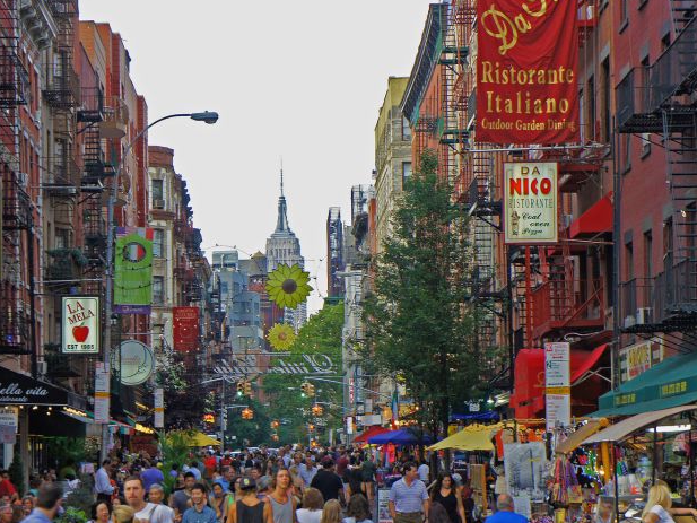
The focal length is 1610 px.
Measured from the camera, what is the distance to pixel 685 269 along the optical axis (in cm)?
2644

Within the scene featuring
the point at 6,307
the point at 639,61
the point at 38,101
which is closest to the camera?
the point at 639,61

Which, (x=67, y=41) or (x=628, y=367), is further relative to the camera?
(x=67, y=41)

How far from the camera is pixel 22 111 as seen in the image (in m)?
52.0

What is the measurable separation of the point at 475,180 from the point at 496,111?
53.1 feet

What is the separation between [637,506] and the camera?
21.5 m

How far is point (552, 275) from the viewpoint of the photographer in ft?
141

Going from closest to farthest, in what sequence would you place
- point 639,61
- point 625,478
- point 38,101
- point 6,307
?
point 625,478
point 639,61
point 6,307
point 38,101

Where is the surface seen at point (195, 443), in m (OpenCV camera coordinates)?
(-5.94, 7.09, 62.46)

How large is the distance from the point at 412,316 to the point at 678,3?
968 inches

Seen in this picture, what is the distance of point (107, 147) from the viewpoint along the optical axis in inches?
3097

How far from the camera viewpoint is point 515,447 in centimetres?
3108

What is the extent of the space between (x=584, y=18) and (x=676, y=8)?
1109 cm

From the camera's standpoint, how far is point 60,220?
60.9m

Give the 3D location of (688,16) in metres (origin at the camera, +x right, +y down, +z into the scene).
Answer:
(5.95, -4.29, 28.46)

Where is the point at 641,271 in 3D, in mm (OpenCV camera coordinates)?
(6054, 213, 33507)

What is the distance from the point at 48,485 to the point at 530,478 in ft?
67.0

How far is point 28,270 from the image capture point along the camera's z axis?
4784cm

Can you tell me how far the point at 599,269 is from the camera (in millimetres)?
38854

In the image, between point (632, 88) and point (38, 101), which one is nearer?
point (632, 88)

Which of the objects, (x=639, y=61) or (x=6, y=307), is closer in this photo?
(x=639, y=61)

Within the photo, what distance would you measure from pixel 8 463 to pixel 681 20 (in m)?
26.3

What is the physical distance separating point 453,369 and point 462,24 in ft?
46.3
